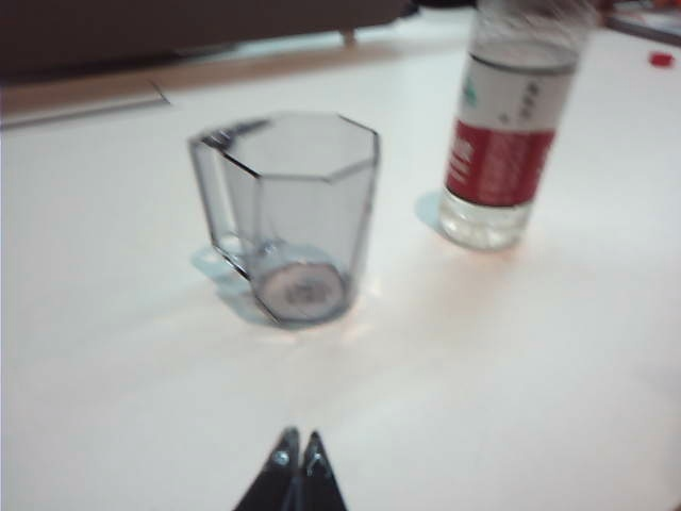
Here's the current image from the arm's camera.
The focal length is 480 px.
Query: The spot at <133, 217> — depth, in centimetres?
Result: 36.8 centimetres or so.
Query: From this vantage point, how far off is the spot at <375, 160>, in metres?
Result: About 0.229 metres from the camera.
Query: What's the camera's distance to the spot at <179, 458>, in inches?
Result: Around 8.6 inches.
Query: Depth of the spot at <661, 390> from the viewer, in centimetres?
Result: Approximately 25.4 centimetres.
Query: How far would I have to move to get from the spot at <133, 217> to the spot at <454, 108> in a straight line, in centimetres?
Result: I'd say 37.2 centimetres.
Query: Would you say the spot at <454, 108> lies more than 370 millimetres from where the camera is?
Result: yep
